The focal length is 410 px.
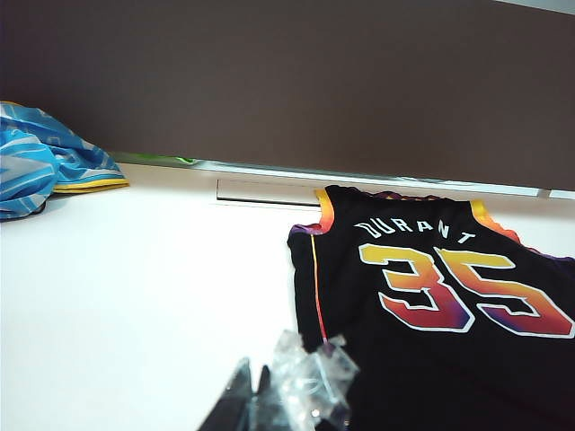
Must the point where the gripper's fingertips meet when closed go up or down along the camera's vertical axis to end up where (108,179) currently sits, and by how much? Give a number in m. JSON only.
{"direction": "up", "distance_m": 0.093}

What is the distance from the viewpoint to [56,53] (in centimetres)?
60.8

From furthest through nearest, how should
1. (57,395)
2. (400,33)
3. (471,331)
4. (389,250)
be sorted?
(400,33) → (389,250) → (471,331) → (57,395)

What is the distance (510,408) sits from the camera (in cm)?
31.9

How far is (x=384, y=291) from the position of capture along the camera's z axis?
452 mm

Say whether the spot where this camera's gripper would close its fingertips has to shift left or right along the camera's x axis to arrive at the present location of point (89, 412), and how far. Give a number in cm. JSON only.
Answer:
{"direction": "left", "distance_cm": 12.8}

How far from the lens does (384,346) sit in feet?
1.192

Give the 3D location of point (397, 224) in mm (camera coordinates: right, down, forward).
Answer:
(158, 13, 629)

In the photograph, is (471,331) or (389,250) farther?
(389,250)

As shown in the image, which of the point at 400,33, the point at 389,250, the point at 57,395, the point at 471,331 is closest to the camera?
the point at 57,395

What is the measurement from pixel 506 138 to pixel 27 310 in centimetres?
80.3

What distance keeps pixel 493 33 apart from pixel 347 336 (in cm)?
59.0

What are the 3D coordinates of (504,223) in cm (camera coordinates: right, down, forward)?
(35.7, 1.1, 70.0)

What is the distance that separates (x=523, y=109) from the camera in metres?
0.759

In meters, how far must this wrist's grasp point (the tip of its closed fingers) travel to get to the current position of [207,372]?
0.246

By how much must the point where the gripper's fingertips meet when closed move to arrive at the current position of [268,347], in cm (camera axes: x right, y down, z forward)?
(-1.4, 7.5, 25.7)

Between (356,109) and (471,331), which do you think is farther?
(356,109)

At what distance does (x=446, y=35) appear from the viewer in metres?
0.673

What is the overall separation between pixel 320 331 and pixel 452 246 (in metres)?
0.297

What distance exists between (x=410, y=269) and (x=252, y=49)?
413mm

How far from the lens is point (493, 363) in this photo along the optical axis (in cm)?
36.1

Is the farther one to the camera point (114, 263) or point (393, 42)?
point (393, 42)

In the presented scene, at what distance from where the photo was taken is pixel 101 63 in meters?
0.623

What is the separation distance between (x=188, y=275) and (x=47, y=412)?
7.29 inches

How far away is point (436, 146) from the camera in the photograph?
774 mm

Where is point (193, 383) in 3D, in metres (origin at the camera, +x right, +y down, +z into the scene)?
(-0.076, 0.126, 0.307)

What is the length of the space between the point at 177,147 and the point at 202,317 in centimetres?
41.2
